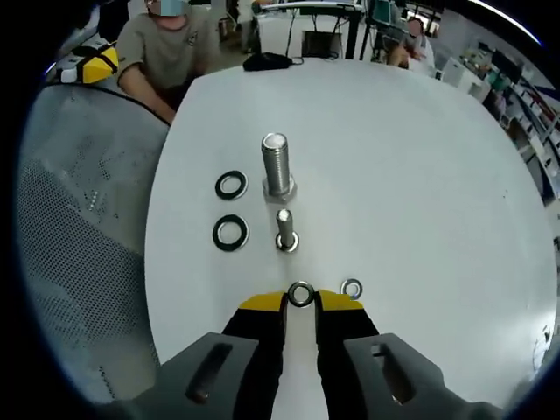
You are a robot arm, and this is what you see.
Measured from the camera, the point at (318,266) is 0.149 m away.
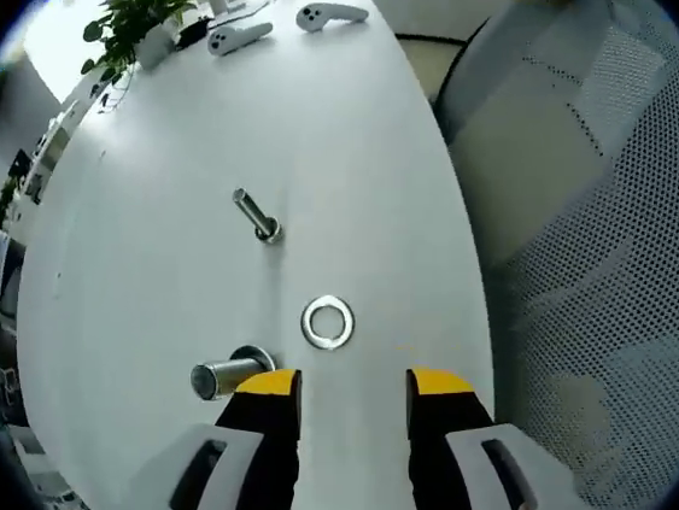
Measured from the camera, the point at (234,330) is 0.175 m away.
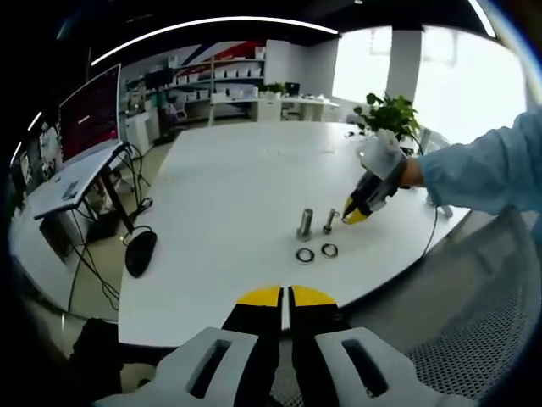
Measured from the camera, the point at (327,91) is 3.790 m away.
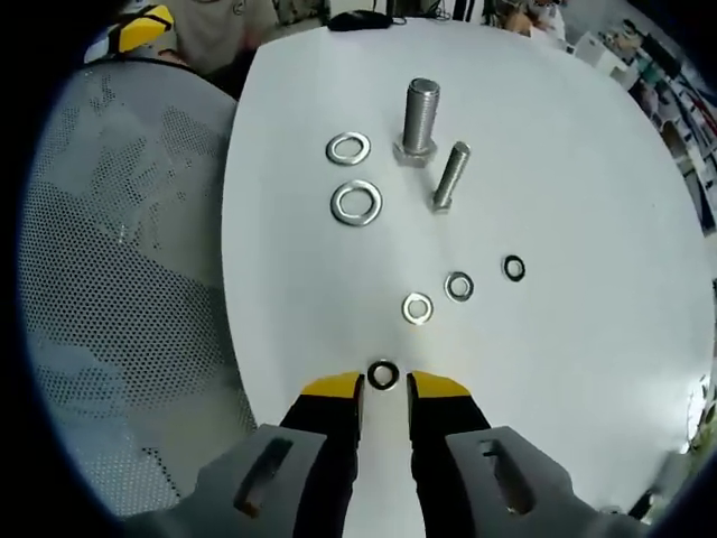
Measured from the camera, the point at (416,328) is 0.137 m away.
